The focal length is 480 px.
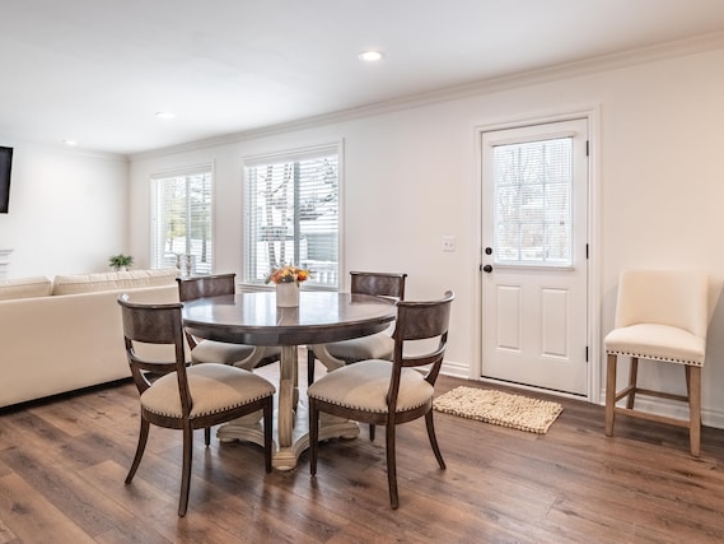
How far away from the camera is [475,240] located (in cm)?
379

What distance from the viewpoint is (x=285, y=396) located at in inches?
96.9

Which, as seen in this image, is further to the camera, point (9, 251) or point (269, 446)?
point (9, 251)

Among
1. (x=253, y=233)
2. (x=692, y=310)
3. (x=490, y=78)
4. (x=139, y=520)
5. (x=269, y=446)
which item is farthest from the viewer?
(x=253, y=233)

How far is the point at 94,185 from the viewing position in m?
6.56

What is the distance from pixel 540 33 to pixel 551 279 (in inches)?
64.5

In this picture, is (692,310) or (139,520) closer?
(139,520)

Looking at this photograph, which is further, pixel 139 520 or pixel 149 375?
pixel 149 375

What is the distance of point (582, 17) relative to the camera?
263 cm

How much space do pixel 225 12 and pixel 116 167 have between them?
16.5 feet

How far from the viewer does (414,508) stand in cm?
201

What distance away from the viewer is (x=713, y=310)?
114 inches

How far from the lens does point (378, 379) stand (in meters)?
2.20

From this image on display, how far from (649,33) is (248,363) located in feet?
10.00

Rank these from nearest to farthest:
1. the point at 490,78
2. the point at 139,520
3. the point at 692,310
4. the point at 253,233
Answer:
the point at 139,520 < the point at 692,310 < the point at 490,78 < the point at 253,233

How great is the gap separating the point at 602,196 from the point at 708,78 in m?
0.88

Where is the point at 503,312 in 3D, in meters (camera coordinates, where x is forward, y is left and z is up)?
(3.72, -1.10, -0.32)

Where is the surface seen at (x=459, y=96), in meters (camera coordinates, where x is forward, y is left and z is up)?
(3.83, -0.78, 1.41)

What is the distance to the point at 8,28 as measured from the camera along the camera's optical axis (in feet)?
9.05

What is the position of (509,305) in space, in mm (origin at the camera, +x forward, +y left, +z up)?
(3689, -1138, -255)

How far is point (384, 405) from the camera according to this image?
2.06 meters

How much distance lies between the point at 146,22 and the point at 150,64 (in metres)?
0.68

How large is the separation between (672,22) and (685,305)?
1622 millimetres
